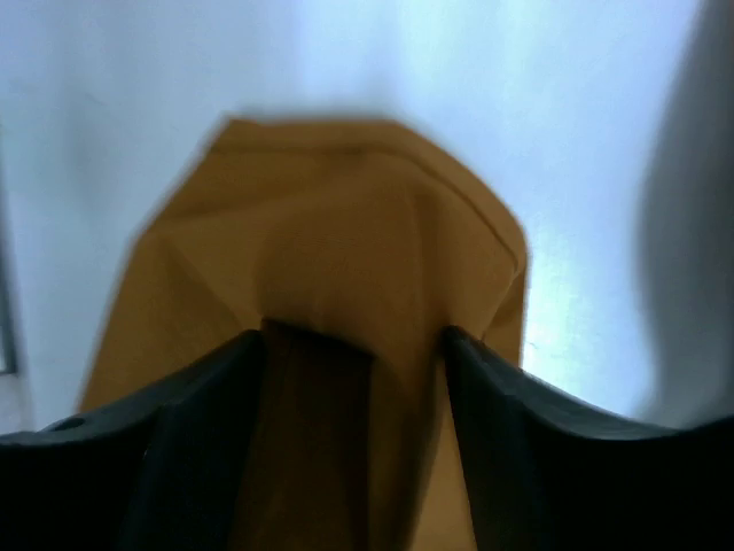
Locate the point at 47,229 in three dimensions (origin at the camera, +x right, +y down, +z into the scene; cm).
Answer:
(-12.5, -1.9, 17.4)

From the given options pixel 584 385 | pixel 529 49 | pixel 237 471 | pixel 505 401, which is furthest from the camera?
pixel 584 385

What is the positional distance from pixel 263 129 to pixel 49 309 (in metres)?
0.116

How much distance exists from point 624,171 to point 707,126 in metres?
0.031

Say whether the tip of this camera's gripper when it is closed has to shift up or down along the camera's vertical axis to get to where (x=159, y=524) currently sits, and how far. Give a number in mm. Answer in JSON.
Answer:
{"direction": "down", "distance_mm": 23}

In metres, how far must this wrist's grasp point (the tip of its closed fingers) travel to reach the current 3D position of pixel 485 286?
0.049

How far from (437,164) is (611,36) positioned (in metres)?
0.072

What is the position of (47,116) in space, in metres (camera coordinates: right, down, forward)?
(-0.118, -0.059, 0.164)

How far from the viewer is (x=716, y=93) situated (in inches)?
6.06

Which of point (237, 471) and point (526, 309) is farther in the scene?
point (526, 309)

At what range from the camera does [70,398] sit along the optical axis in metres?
0.190

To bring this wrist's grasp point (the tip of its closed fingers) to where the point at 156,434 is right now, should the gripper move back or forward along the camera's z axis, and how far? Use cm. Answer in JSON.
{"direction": "back", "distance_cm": 7.4}

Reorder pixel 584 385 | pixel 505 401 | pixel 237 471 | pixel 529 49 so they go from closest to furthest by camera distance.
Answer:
pixel 505 401
pixel 237 471
pixel 529 49
pixel 584 385

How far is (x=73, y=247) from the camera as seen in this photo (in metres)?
0.175

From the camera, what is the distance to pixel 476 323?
157 mm

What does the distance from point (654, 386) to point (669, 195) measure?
76 mm

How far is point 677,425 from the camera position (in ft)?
0.605

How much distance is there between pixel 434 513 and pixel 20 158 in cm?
20.6

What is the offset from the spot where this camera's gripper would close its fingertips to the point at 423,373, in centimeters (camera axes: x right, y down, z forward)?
(2.3, 1.2, 0.2)

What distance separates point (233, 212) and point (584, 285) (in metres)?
0.131

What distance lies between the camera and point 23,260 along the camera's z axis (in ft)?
0.580

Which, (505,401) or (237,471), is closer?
(505,401)

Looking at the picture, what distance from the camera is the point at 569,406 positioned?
0.268 ft

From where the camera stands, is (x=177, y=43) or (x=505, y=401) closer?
(x=505, y=401)

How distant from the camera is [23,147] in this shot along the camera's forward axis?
0.167 m

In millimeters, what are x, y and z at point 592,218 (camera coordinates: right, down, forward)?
(82, -22, 165)

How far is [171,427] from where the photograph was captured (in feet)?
0.265
